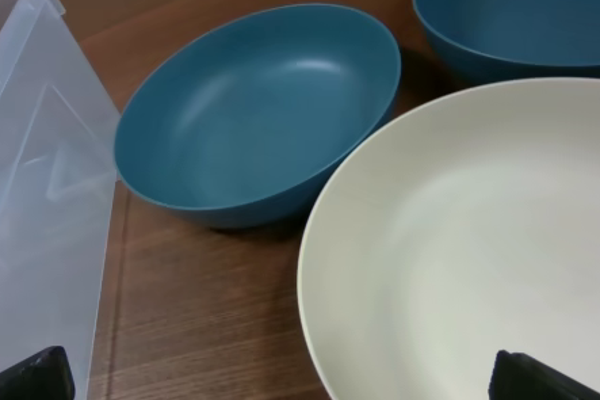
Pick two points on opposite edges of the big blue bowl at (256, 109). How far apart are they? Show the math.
Actual size ≈ 19.1 cm
Edges: (170, 208), (347, 7)
Size in the image = √((347 - 170)² + (208 - 7)²) = 268 px
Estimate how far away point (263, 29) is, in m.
0.356
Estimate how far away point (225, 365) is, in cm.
23.3
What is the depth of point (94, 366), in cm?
25.7
